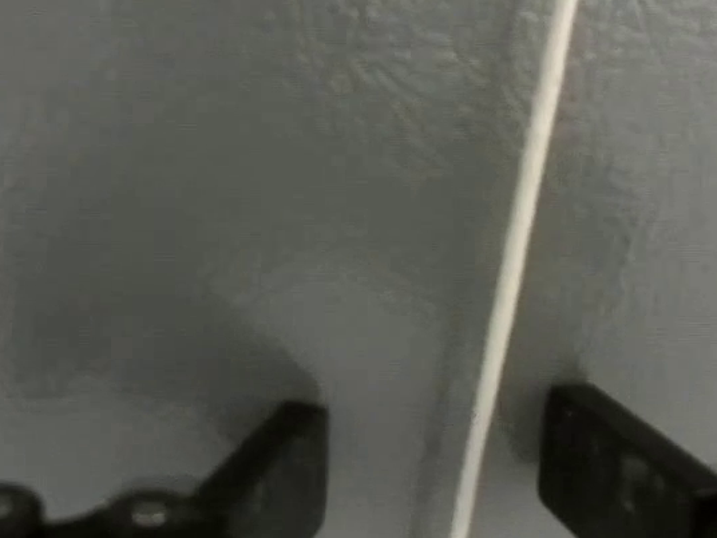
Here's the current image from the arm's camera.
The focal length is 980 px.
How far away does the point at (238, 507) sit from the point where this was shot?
approximately 11.9 cm

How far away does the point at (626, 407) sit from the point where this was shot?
approximately 16.9 cm

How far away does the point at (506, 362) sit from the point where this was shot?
approximately 16.0 cm

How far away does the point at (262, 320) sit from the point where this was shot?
approximately 14.8 cm

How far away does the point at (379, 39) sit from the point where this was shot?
approximately 13.4 cm

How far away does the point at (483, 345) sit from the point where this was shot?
approximately 15.8 cm

